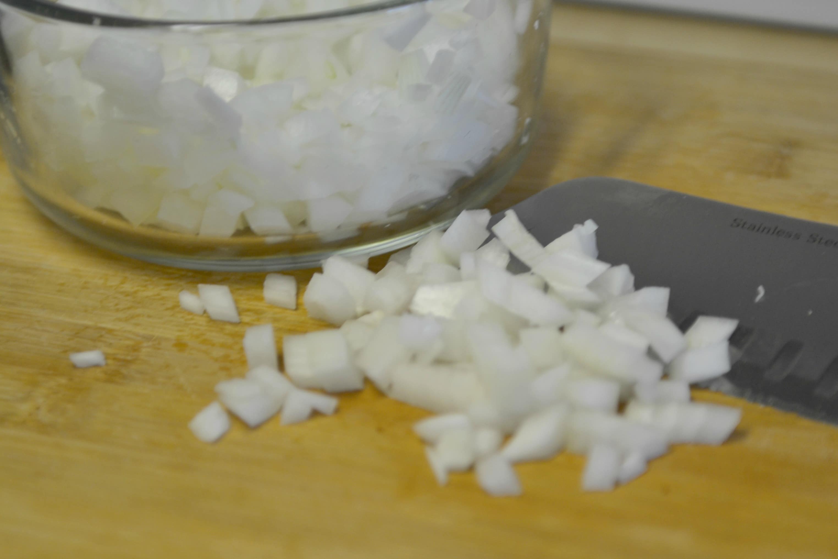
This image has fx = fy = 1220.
Prompt: I need to know if the small onion cube at [609, 355] is closer than 60 cm to the camera.
A) No
B) Yes
Response: B)

Prompt: I need to know if the spot at pixel [117, 394] is closer than 70 cm to the camera.
A) No
B) Yes
Response: B)

Prompt: I need to know if the spot at pixel [713, 283] is closer than 50 cm to the camera.
A) Yes
B) No
Response: A)

Prompt: I need to know if the spot at pixel [116, 239] is closer than 60 cm to the camera.
A) No
B) Yes
Response: B)

Prompt: I need to know if the spot at pixel [426, 476] is closer than 40 cm to the camera.
A) No
B) Yes
Response: B)

Prompt: Could you tell me how far apart the spot at pixel [713, 283] and the small onion cube at [609, 355] really are?
A) 3 cm
B) 5 cm
C) 10 cm
Response: B)

Prompt: What is the distance between the spot at pixel [426, 476] and the spot at pixel [117, 394], measured point to point?
A) 4 cm
B) 8 cm
C) 17 cm
Response: B)

